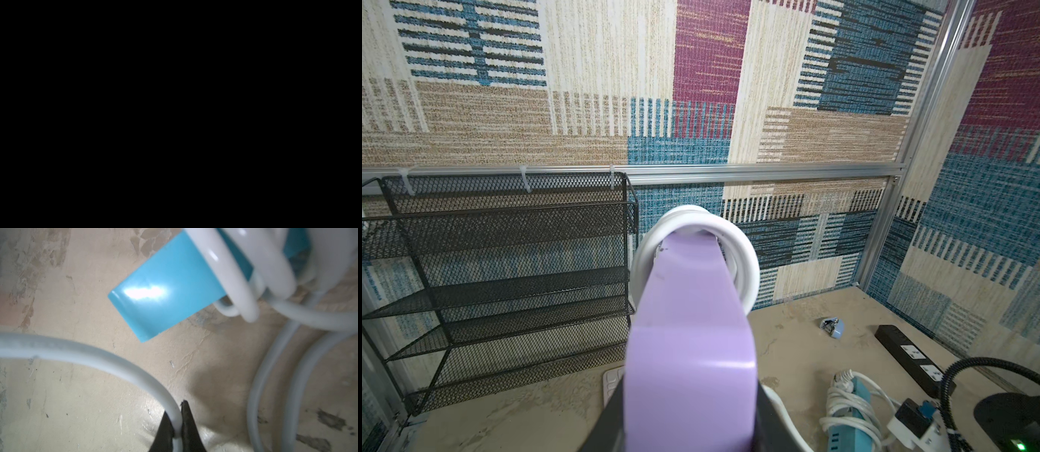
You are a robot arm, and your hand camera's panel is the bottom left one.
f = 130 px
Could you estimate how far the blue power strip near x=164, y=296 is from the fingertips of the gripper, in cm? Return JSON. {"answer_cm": 7.8}
